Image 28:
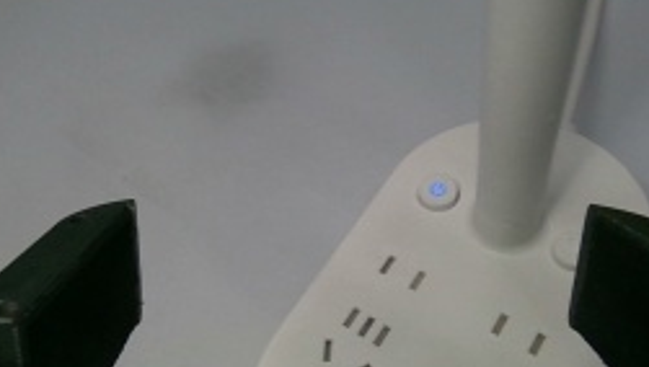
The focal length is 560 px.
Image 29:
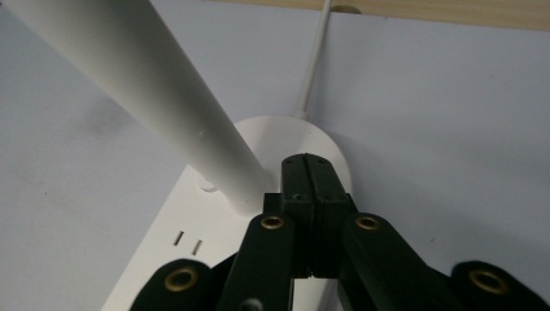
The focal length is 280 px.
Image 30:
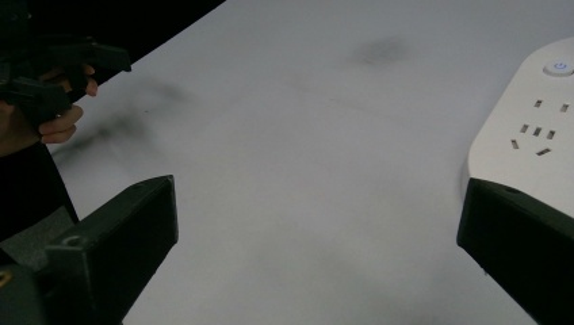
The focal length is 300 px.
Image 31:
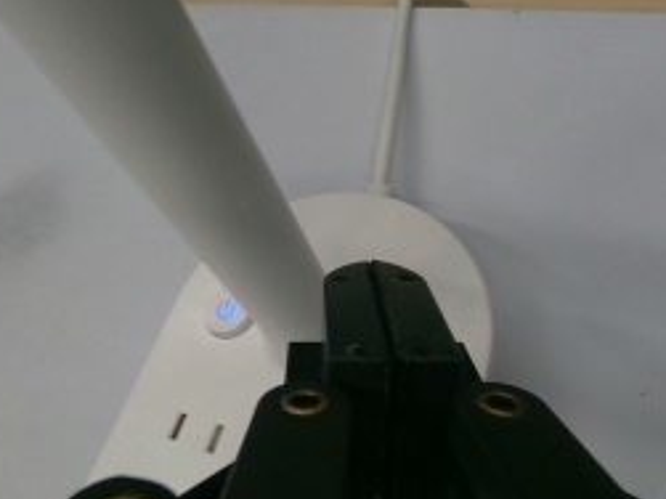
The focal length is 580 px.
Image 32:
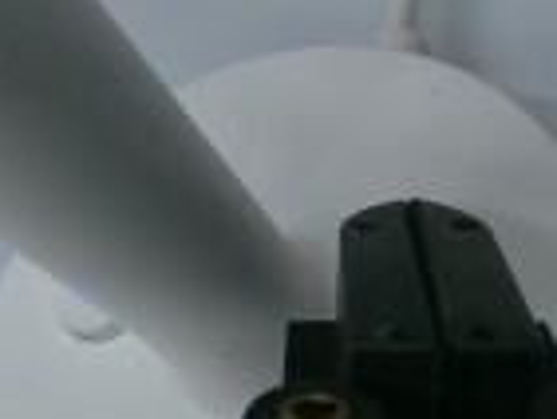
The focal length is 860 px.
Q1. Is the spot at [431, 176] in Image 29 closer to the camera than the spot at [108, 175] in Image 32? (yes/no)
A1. No

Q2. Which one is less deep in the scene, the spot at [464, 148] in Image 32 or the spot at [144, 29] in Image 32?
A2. spot at [464, 148] in Image 32

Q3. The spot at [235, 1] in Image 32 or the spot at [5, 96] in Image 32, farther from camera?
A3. spot at [235, 1] in Image 32

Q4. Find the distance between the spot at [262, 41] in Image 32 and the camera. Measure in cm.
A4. 19.0

